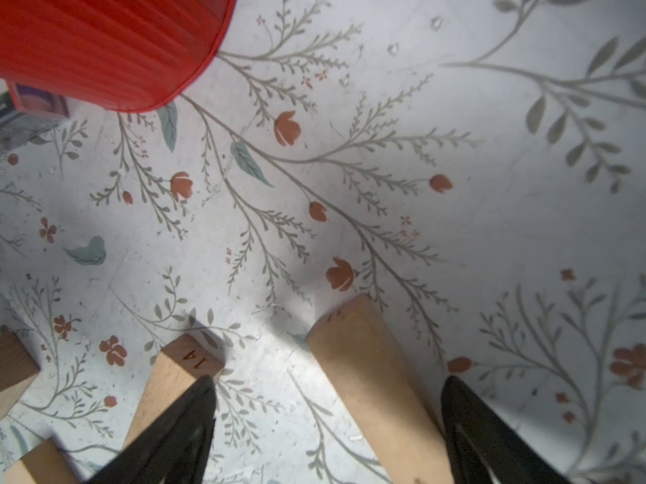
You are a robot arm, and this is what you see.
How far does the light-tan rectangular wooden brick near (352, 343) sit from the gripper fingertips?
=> 1.9 centimetres
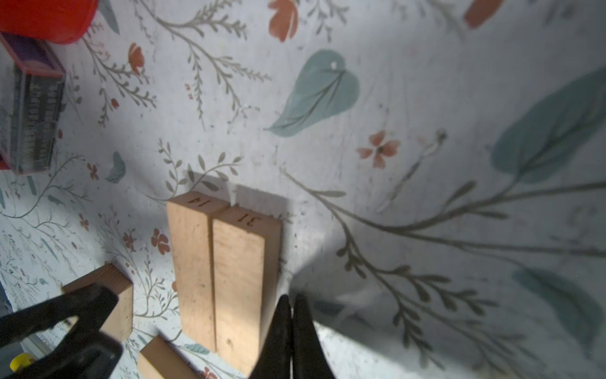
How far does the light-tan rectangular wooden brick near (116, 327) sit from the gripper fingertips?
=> 16.1 centimetres
